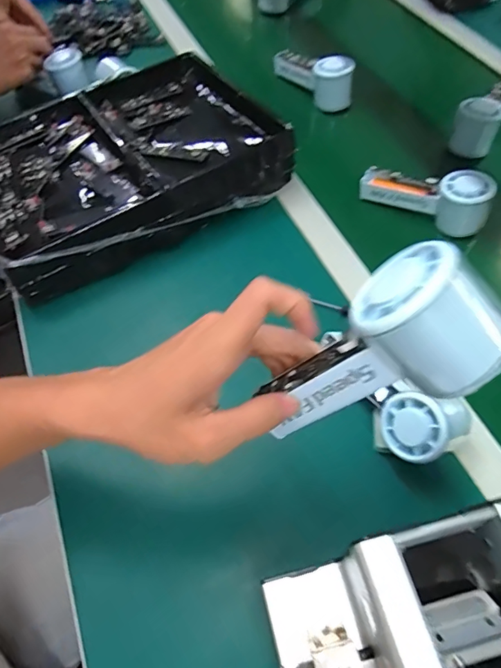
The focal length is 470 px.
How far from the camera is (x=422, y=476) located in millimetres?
417

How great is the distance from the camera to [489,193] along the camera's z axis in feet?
1.772

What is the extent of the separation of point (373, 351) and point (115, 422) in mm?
146

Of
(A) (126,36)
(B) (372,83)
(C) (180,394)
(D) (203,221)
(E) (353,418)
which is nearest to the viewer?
(C) (180,394)

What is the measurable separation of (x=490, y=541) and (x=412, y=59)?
169.9 cm

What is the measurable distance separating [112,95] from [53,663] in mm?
730

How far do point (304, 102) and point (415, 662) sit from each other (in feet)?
2.617

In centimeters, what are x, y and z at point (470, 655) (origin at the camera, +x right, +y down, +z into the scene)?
(11.2, 16.4, 24.0)

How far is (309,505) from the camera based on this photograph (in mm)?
444

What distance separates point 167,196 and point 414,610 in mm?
457

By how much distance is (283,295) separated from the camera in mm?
247

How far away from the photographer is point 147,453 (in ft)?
0.856

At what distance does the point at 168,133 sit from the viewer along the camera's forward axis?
2.148 ft

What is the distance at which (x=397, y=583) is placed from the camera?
251 mm

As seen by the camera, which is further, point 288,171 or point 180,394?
point 288,171

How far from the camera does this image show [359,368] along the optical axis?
251 millimetres

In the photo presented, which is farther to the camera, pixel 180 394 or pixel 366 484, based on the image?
pixel 366 484

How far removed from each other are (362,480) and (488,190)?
0.362 m

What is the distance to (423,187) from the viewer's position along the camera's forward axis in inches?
22.99

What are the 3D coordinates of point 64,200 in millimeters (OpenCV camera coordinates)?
(-237, -169, 599)

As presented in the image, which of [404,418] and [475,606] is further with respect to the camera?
[404,418]

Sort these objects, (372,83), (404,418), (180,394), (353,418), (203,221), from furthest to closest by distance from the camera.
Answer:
(372,83) > (203,221) > (353,418) > (404,418) > (180,394)

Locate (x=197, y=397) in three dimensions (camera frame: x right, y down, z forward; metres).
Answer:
(-0.029, 0.035, 0.255)
